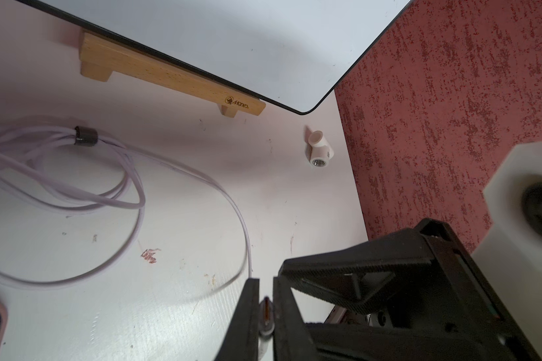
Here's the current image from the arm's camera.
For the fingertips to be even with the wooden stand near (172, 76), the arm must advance 157 mm.
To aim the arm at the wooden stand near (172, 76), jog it 88 mm left and 61 mm up.
